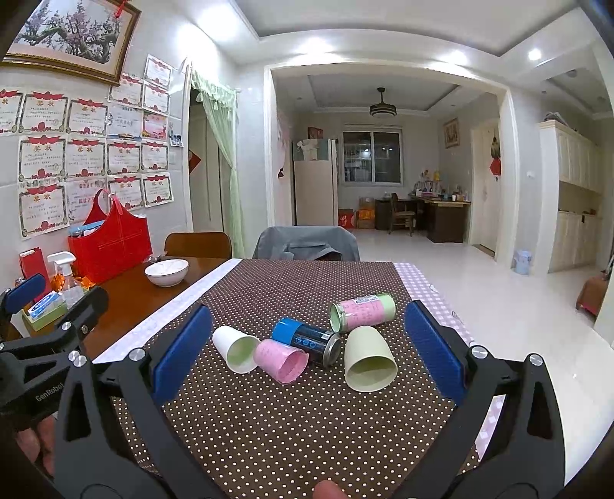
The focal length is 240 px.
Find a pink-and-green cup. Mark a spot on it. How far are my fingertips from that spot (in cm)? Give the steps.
Where the fingertips would meet: at (309, 302), depth ≈ 12.9 cm
Pink-and-green cup: at (365, 310), depth ≈ 45.6 cm
Ahead = object depth − fingertip depth = 45.6 − 12.9 = 32.7 cm
Right of the fingertips ≈ 11.5 cm
Down from the fingertips ≈ 11.1 cm
Distance = √(ahead² + right² + down²) = √(32.7² + 11.5² + 11.1²) = 36.4 cm
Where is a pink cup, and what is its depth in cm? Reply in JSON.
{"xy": [280, 360], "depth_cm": 32.5}
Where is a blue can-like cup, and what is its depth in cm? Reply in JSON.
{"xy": [307, 340], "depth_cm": 36.8}
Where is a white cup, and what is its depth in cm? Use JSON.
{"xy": [235, 348], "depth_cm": 35.5}
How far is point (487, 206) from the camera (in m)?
3.12
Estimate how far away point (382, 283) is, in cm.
69.1
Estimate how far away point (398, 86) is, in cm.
316.2
